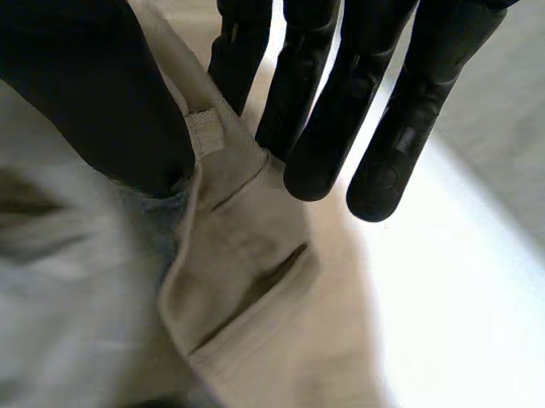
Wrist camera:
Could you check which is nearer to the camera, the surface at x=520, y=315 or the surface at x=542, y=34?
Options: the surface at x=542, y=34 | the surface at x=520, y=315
the surface at x=520, y=315

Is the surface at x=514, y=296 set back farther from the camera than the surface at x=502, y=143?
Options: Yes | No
No

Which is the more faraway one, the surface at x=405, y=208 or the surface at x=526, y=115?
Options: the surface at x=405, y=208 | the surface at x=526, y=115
the surface at x=526, y=115

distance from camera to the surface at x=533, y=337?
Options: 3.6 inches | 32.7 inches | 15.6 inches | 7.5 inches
15.6 inches

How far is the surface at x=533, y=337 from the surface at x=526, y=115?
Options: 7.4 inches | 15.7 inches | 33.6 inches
15.7 inches

